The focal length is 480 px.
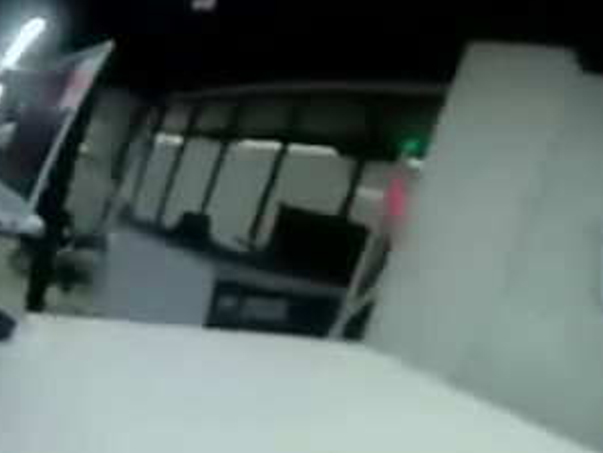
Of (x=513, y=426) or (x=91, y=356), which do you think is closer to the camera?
(x=91, y=356)

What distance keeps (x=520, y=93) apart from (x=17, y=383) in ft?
10.118

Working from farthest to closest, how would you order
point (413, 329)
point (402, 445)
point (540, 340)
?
point (413, 329), point (540, 340), point (402, 445)

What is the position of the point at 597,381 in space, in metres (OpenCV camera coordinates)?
(1.632, 0.800, 2.182)

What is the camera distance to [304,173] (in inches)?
160.06

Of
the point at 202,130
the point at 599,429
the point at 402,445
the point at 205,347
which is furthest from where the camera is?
the point at 202,130

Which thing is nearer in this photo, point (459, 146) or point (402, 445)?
point (402, 445)

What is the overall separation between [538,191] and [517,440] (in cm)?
229.3

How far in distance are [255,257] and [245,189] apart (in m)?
1.728

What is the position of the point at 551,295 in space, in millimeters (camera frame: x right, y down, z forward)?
(1449, 356, 2500)

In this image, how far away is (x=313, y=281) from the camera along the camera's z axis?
8.995 ft

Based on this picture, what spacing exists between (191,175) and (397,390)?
4.393m

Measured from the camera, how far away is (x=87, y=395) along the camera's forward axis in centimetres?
43.2

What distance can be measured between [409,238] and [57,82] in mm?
2574

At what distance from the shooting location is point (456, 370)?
2604 millimetres

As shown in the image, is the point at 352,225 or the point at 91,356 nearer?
the point at 91,356

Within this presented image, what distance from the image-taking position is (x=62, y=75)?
668 mm

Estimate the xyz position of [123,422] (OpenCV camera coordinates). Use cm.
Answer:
(-17.3, 17.2, 40.1)

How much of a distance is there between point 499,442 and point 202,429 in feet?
1.572

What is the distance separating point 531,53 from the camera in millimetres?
2808

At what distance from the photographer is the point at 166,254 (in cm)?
246.1

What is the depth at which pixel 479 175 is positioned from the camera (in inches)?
111.20

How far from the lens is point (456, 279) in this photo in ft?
9.010
